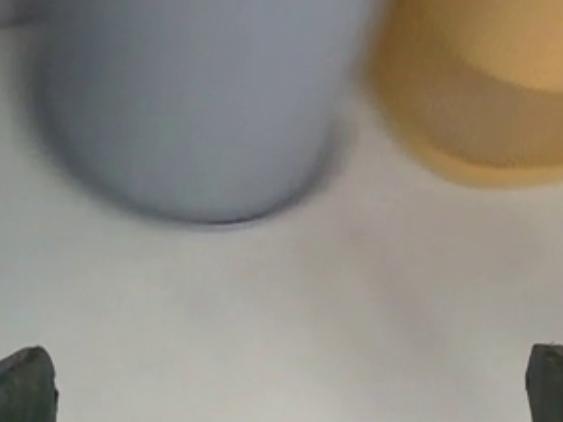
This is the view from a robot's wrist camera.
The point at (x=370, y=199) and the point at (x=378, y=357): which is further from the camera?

point at (x=370, y=199)

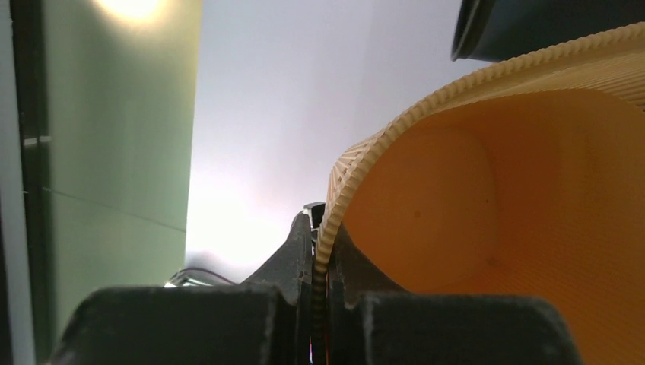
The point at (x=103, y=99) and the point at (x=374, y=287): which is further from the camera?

point at (x=103, y=99)

